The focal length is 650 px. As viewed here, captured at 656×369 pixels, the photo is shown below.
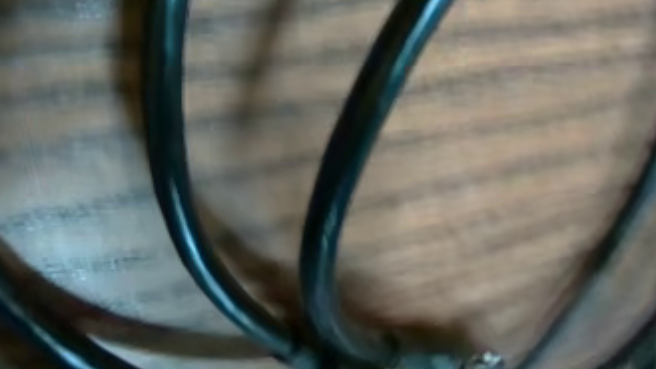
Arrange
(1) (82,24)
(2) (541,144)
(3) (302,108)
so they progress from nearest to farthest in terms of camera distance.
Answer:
1. (1) (82,24)
2. (3) (302,108)
3. (2) (541,144)

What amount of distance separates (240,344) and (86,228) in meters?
0.036

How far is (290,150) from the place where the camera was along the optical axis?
0.092 m

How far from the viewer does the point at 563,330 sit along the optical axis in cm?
15.6

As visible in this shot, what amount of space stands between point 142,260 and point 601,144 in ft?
0.292

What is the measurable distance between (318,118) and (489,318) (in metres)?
0.069

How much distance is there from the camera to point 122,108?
3.01 inches

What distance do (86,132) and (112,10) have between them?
0.015m

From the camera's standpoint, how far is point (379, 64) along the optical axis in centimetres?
8.8

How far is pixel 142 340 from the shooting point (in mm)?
95

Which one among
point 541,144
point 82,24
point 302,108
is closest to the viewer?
point 82,24

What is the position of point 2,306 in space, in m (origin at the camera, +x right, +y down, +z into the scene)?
(-0.041, 0.016, 0.080)

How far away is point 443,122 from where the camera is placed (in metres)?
0.104

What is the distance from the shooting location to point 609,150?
130 millimetres

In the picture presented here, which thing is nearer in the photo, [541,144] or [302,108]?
[302,108]

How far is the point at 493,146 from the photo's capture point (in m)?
0.113

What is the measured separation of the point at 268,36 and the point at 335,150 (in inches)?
0.76

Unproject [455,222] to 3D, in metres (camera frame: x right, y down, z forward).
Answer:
(0.022, 0.007, 0.118)

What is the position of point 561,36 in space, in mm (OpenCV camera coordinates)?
(38, -24, 108)

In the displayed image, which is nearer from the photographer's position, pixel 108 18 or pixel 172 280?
pixel 108 18

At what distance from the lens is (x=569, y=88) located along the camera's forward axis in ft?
0.378

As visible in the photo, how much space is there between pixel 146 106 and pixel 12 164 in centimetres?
1.7

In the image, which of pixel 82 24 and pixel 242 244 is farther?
pixel 242 244
